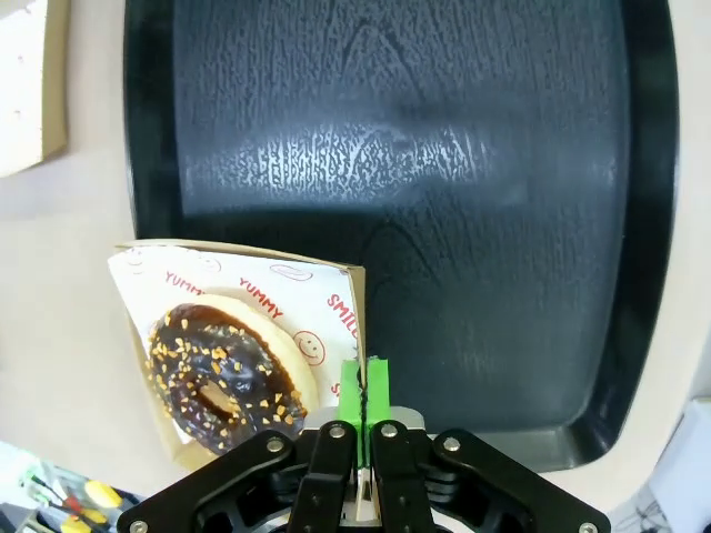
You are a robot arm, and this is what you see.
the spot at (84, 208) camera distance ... 22.7cm.
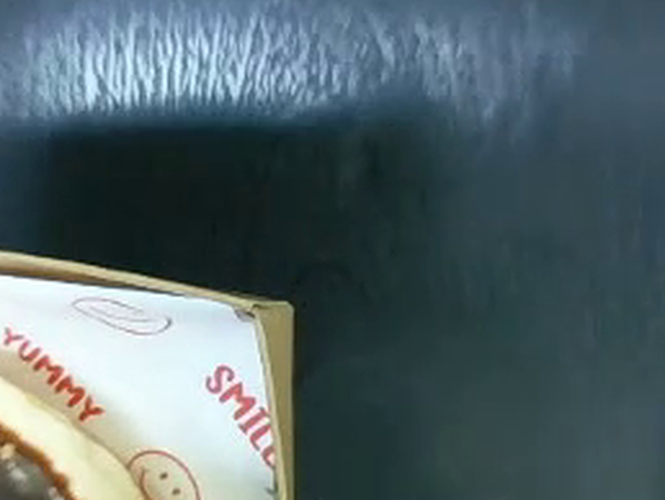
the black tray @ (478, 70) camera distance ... 27.2cm.
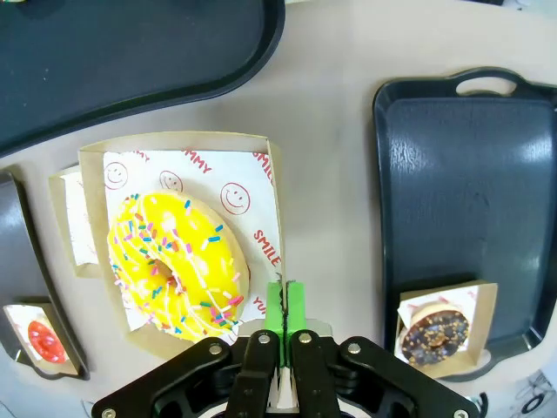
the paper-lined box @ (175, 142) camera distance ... 16.1cm.
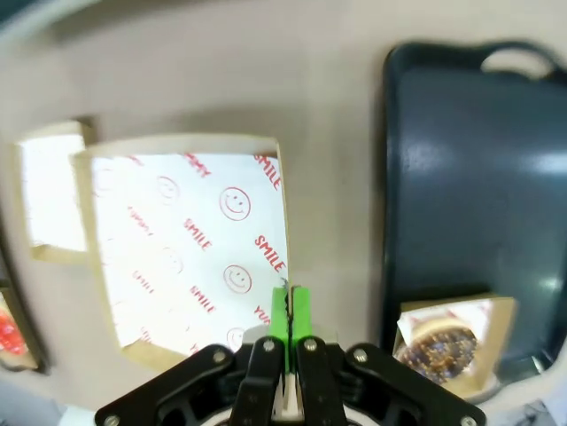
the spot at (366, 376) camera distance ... 9.0cm.
